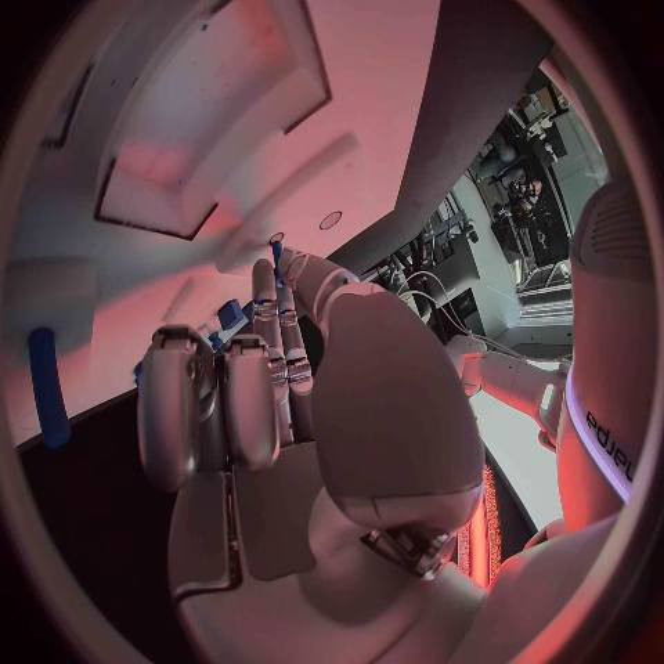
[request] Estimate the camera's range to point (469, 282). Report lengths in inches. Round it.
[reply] Looking through the camera, point (469, 282) is about 46 inches away.
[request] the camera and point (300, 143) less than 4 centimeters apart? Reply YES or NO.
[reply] NO
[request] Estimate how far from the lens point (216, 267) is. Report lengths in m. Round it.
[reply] Looking through the camera, point (216, 267) is about 0.11 meters away.
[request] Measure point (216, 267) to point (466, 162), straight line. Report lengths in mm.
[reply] Measured point to point, point (216, 267) and point (466, 162) are 331 millimeters apart.
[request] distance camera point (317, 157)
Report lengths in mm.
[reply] Relative to the camera, point (317, 157) sits at a depth of 84 millimeters.
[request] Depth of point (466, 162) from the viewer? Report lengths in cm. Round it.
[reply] From the viewpoint of this photo, point (466, 162) is 18 centimeters away.
